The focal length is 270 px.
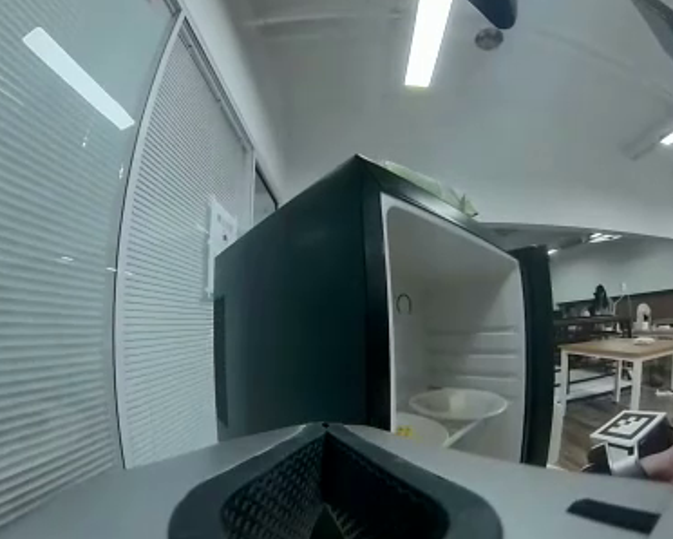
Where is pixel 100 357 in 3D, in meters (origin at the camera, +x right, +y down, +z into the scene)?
(-0.602, 0.216, 0.539)

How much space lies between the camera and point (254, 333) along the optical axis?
0.284 meters

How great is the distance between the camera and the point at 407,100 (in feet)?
9.231

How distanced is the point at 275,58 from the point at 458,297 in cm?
282.3

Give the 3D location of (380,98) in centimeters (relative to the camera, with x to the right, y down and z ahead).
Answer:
(50.3, -190.6, 280.4)

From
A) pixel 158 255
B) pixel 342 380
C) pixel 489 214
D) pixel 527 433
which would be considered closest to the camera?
pixel 342 380

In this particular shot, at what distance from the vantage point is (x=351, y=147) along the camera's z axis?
2937 mm

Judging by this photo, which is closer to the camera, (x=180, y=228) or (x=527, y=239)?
(x=180, y=228)

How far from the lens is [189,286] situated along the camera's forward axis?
101.5 cm

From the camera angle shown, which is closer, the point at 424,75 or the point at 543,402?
the point at 543,402

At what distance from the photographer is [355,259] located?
0.175 metres

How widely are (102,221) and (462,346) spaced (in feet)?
2.983

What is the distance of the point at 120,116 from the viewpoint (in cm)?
62.8

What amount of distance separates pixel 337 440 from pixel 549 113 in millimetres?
4299

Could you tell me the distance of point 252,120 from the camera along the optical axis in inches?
72.63

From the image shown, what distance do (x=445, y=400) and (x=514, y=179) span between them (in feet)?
11.074

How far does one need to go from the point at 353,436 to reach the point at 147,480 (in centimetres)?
7.0

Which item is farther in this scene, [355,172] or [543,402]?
[543,402]

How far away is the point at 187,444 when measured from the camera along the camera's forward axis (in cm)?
83.9

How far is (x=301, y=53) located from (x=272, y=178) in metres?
1.242

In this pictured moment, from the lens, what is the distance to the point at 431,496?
55 mm

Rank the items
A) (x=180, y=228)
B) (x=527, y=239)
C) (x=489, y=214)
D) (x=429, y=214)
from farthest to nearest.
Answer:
(x=527, y=239)
(x=489, y=214)
(x=180, y=228)
(x=429, y=214)

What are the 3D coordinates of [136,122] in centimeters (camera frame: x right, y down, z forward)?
(-62.8, -48.6, 70.2)
